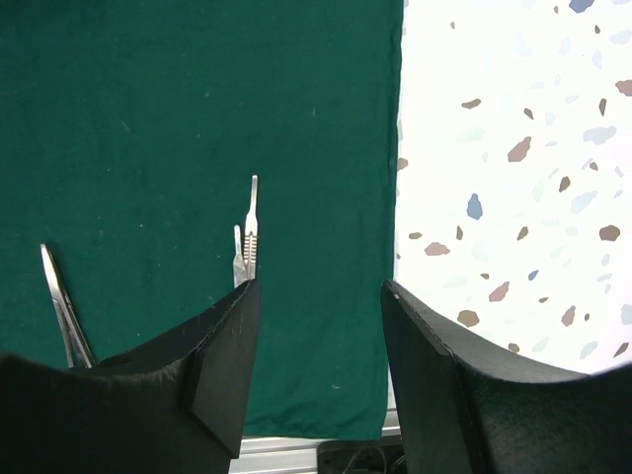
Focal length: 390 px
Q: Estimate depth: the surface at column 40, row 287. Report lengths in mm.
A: 290
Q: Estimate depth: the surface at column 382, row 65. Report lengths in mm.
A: 262
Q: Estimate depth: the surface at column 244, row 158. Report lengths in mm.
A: 274
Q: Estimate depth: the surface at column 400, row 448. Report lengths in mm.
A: 364
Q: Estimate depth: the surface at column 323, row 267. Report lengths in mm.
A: 307
